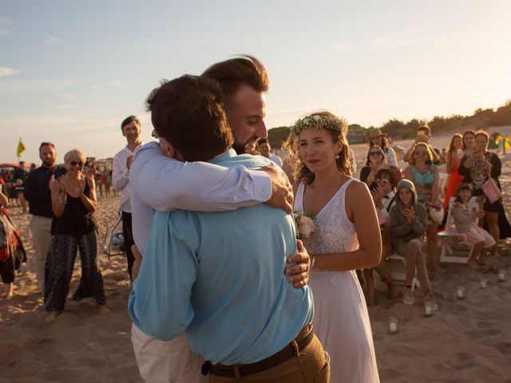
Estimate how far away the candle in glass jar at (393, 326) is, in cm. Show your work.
Edges: (392, 316), (393, 333)
Real size: about 18.1 cm
Apparent size = sqrt((393 - 392)^2 + (333 - 316)^2) = 17 px
Focal length: about 470 px
Distance from the camera = focal length * real size / apparent size = 470 * 18.1 / 17 = 500.4 cm
